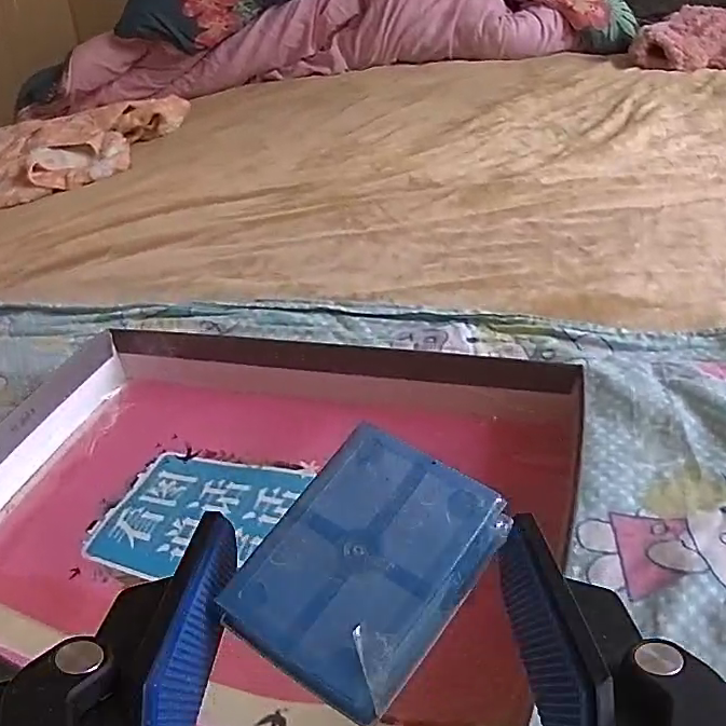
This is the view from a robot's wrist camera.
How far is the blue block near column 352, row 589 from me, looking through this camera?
10.2 cm, roughly.

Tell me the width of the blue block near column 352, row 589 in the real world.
Close to 3.3 cm.

